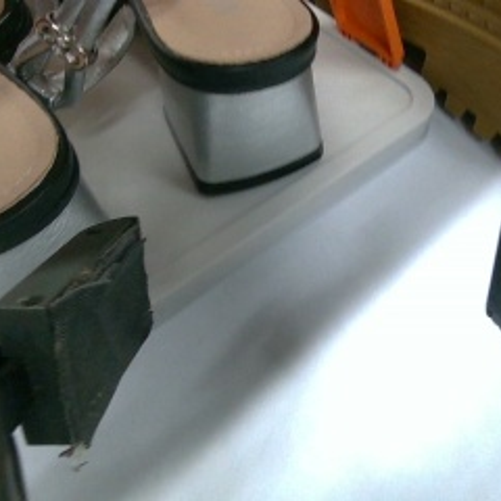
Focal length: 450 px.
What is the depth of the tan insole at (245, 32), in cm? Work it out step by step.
Real size ≈ 4.5 cm
Opposite edges: (157, 32), (309, 32)
Apparent size = 309 - 157 = 152 px
Distance from the camera = focal length * real size / apparent size = 450 * 4.5 / 152 = 13.3 cm
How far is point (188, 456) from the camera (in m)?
0.130
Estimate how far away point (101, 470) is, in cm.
12.7
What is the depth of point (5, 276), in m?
0.114
